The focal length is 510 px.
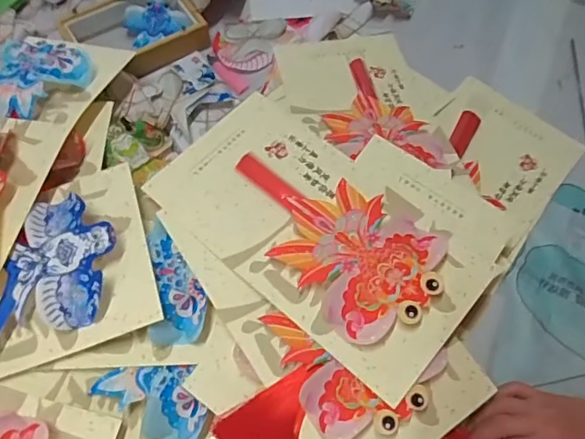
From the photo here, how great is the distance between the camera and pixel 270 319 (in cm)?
47.1

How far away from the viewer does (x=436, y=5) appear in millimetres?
758

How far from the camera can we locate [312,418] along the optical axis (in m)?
0.450

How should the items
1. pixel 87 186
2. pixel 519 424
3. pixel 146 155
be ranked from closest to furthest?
pixel 519 424
pixel 87 186
pixel 146 155

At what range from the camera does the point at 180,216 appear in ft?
1.698

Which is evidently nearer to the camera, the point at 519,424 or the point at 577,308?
the point at 519,424

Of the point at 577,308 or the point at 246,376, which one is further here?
the point at 577,308

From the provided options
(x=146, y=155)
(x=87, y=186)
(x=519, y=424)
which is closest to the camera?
(x=519, y=424)

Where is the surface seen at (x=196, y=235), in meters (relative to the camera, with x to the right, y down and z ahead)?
(-0.096, 0.016, 0.511)

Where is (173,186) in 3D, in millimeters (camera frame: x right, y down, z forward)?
(-123, -34, 534)

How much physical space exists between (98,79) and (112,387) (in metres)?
0.350

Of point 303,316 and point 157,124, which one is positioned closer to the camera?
point 303,316

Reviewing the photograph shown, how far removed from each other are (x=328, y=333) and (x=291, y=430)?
0.091m

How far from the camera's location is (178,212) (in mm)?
519

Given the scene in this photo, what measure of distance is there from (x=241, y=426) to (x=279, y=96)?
0.395 metres

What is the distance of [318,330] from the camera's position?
46.0 centimetres

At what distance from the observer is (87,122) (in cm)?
61.2

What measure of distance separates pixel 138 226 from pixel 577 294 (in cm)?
46.0

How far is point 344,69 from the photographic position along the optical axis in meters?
0.677

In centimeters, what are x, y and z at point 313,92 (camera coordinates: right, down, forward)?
(2.7, -16.1, 65.0)

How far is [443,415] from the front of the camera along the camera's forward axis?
1.496 feet

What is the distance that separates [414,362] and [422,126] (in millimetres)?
283

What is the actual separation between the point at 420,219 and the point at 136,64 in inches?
16.36
